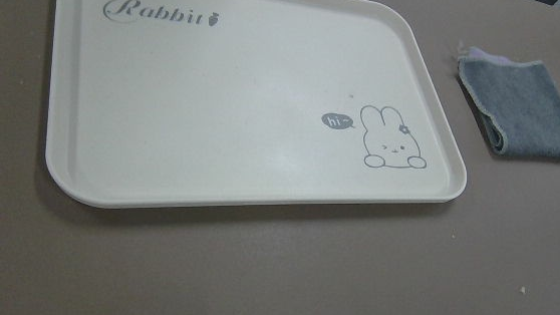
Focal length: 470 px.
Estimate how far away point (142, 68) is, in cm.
33.3
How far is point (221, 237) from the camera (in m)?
0.294
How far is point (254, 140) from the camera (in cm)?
33.9
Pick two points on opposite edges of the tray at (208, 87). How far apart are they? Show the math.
Physical size: about 31.2 cm
Edge pixels: (51, 79), (430, 79)
Apparent size = 430 - 51 = 379 px
